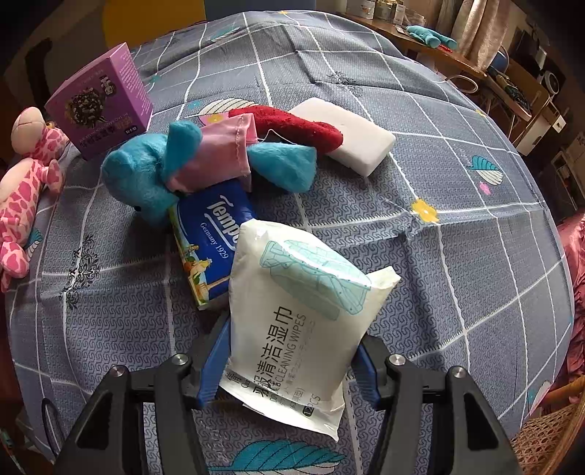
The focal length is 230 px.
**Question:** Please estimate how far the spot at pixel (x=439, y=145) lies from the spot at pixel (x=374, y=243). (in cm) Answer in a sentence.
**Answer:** The distance of the spot at pixel (x=439, y=145) from the spot at pixel (x=374, y=243) is about 17.7 centimeters.

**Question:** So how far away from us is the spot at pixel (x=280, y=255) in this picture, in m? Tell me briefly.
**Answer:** The spot at pixel (x=280, y=255) sits 0.099 meters from the camera.

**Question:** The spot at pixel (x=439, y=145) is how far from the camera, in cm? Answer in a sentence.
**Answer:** Measured from the camera, the spot at pixel (x=439, y=145) is 19.8 centimeters away.

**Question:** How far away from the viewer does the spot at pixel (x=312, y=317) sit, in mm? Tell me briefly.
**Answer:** The spot at pixel (x=312, y=317) sits 94 millimeters from the camera.

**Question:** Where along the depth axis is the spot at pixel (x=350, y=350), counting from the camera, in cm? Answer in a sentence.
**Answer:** The spot at pixel (x=350, y=350) has a depth from the camera of 9.1 centimeters.

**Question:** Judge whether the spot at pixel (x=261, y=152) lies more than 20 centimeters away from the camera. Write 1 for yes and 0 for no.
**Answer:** 0

